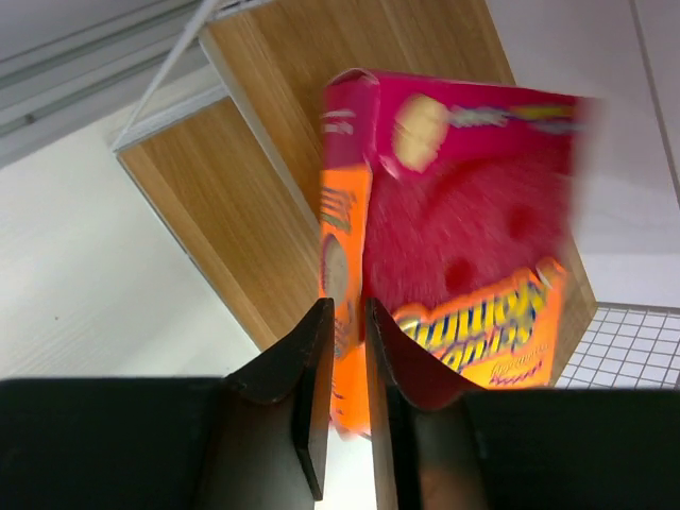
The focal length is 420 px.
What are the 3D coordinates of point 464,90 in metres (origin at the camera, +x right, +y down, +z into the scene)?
(0.042, -0.058, 0.145)

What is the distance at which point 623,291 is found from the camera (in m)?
0.395

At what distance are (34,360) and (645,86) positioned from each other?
500 mm

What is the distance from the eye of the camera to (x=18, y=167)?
319 mm

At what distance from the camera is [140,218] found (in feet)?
1.211

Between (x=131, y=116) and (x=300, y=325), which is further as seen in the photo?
(x=131, y=116)

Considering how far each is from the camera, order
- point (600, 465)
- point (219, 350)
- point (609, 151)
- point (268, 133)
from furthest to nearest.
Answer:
point (219, 350), point (609, 151), point (268, 133), point (600, 465)

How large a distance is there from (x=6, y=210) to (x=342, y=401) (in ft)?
1.046

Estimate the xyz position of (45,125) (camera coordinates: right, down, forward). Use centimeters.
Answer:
(-24.4, -10.5, 33.3)

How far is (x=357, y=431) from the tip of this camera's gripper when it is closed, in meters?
0.047

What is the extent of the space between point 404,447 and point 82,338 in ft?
1.214

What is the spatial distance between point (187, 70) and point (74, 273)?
0.679 feet

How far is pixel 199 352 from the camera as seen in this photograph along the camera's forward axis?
398mm

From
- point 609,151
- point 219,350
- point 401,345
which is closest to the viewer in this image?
point 401,345

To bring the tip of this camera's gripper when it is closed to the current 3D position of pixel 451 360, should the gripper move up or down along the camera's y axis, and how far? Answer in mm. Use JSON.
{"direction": "down", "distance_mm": 23}

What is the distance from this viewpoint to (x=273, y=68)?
0.570 ft

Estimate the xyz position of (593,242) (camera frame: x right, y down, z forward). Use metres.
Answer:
(0.236, -0.012, 0.392)

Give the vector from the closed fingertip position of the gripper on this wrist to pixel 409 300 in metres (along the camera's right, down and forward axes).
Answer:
(0.022, -0.003, 0.002)

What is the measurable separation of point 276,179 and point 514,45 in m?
0.248

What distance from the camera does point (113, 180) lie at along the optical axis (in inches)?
14.05

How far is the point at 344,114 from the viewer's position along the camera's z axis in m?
0.141

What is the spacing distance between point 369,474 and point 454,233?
18.05 inches

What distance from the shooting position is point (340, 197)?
0.469 feet

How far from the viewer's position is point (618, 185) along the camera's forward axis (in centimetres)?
34.3

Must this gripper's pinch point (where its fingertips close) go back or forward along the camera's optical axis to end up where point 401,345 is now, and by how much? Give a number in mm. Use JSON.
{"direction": "back", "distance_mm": 52}

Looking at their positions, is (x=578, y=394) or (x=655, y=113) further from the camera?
(x=655, y=113)

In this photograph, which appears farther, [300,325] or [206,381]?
[300,325]
